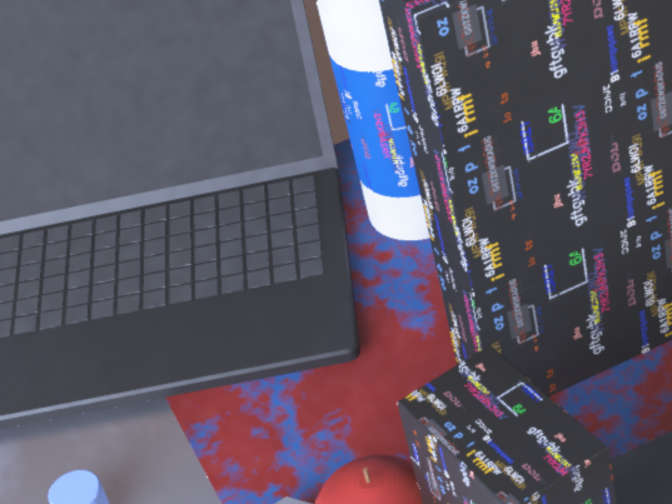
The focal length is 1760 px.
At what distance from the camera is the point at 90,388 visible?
1.19 metres

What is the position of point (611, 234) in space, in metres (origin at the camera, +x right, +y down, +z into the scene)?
(0.165, -0.011, 1.056)

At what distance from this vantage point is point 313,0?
1.52 m

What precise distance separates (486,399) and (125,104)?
51.0cm

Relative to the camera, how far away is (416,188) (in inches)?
48.20

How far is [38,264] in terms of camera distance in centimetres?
129.9

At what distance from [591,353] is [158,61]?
410mm

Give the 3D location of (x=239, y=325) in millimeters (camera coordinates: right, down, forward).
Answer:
(-66, 51, 1207)

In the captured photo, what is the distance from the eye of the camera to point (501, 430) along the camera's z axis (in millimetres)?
884

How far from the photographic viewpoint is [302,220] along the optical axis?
1277mm

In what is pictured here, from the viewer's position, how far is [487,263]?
1029 mm

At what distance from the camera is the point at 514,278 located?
1.04 meters

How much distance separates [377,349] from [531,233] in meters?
0.19

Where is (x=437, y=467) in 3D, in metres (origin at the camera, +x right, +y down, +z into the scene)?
(0.053, 0.112, 0.911)

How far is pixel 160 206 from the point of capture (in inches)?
52.04
